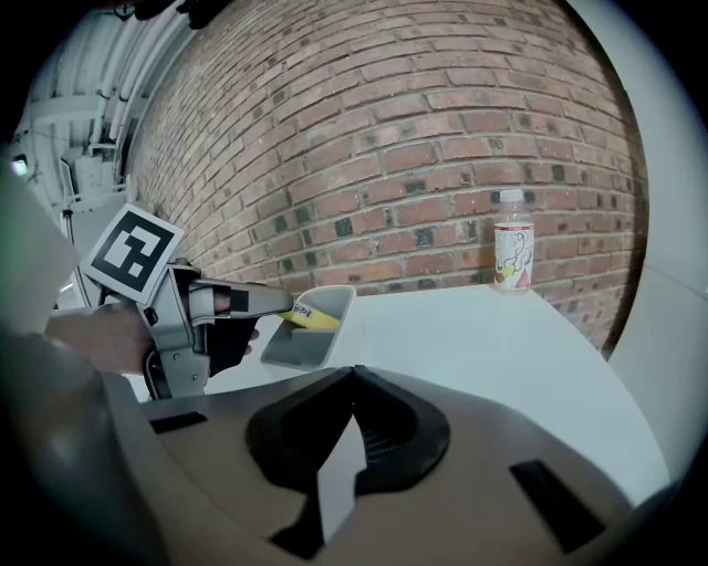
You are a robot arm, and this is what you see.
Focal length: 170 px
1. Estimate the camera's range to the surface at (447, 236). (Unit: cm)
32 cm
2. the camera and the surface at (363, 217) less than 15 cm apart?
no
3. Is the distance from the camera to the surface at (422, 261) greater than the distance to the surface at (353, 292)?
yes
4. Work out how far the surface at (357, 201) is from the camera's viewpoint. (Unit: cm)
35 cm
5. Need the closer of the surface at (394, 182) and the surface at (248, 384) to the camera.
the surface at (248, 384)
6. distance the surface at (248, 384) and the surface at (363, 217)
(Unit: cm)
38 cm
